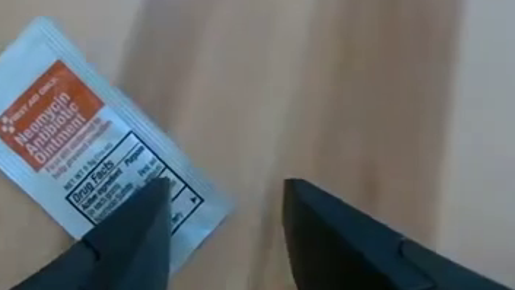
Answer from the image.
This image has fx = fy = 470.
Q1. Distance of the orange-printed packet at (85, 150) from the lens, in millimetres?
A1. 95 millimetres

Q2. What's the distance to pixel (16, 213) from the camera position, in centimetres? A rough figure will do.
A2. 9 centimetres

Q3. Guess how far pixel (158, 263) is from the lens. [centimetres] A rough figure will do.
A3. 9 centimetres

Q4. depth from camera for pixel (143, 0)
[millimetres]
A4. 106 millimetres

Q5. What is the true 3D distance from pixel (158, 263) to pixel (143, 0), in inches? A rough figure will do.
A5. 2 inches

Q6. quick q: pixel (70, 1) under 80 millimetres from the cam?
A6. no

